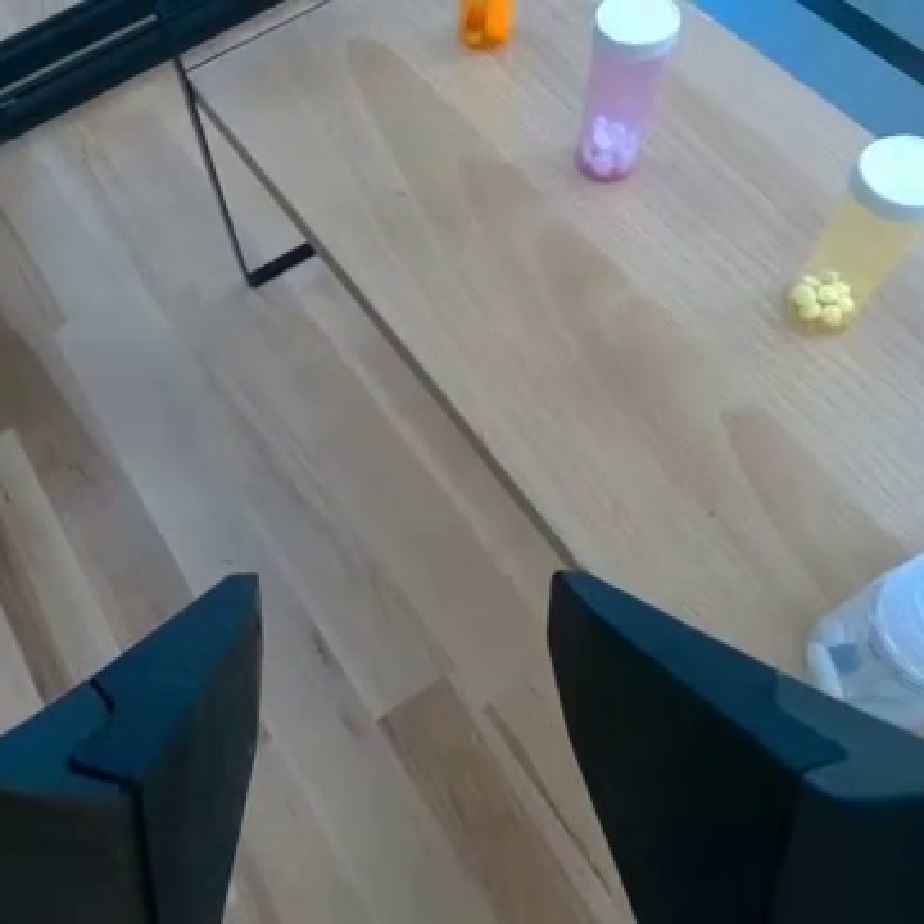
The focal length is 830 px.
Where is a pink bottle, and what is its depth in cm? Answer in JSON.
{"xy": [640, 37], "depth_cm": 26.4}
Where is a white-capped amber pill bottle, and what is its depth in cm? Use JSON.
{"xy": [907, 168], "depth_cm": 22.8}
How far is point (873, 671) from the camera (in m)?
0.202
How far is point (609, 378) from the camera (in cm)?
28.0
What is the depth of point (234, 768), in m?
0.088
